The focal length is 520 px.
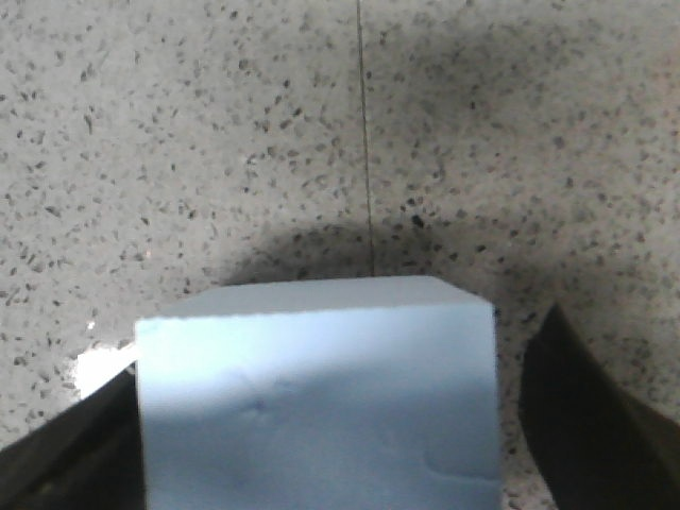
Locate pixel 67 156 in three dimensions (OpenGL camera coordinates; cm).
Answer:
(-7.4, 2.4, -14.5)

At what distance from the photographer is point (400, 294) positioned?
102 millimetres

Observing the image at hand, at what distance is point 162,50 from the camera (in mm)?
145

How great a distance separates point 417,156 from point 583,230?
5.0 centimetres

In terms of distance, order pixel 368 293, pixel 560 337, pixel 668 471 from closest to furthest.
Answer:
pixel 668 471
pixel 368 293
pixel 560 337

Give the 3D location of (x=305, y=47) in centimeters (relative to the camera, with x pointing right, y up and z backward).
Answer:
(-0.9, 5.4, -14.5)

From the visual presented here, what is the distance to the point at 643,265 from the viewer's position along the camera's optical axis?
145 mm

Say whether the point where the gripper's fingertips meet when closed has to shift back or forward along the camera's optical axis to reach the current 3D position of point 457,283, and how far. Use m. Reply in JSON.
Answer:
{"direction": "forward", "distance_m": 0.028}

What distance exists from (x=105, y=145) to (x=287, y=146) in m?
0.050

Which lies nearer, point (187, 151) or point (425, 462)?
point (425, 462)

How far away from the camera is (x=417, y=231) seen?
0.145 m

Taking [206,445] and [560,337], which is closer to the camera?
[206,445]

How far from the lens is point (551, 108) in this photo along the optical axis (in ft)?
0.476

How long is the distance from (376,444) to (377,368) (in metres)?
0.012

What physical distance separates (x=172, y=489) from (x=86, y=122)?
0.103m

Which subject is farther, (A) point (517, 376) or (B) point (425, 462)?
(A) point (517, 376)

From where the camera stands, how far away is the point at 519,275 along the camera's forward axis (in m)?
0.145

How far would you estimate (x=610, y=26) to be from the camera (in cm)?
14.5

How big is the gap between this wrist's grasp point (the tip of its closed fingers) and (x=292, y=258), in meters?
0.042

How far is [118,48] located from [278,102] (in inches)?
1.82

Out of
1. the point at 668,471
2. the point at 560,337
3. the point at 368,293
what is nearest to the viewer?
the point at 668,471

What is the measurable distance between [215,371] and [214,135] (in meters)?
0.080

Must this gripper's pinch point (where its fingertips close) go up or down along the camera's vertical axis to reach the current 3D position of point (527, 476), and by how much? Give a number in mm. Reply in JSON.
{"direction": "down", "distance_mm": 32}

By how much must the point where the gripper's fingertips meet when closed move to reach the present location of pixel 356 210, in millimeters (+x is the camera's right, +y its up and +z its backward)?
(2, 41, -28)

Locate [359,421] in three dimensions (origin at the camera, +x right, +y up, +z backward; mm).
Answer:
(4, -29, -85)

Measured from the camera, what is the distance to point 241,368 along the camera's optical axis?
0.278ft

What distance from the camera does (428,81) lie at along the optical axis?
145mm
